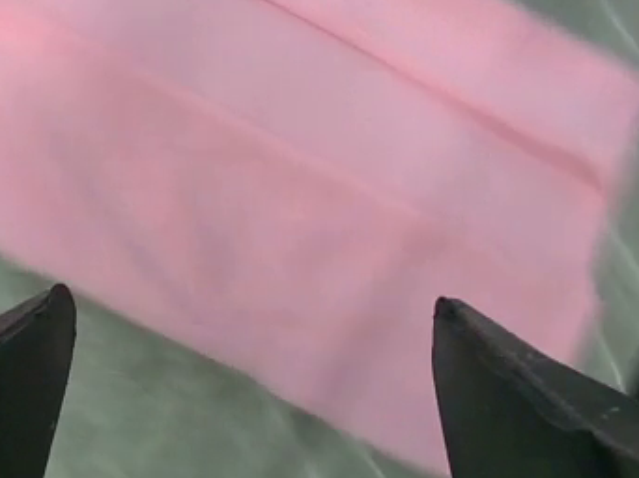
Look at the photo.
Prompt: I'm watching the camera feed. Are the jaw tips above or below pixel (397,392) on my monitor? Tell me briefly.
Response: The jaw tips appear above pixel (397,392) in the 2D image.

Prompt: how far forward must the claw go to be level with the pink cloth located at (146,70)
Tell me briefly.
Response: Close to 220 mm.

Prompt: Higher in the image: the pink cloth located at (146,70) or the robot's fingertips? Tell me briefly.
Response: In the image, the pink cloth located at (146,70) appears higher than the robot's fingertips.

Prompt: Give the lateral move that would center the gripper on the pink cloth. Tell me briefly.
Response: Just about 66 mm to the left.

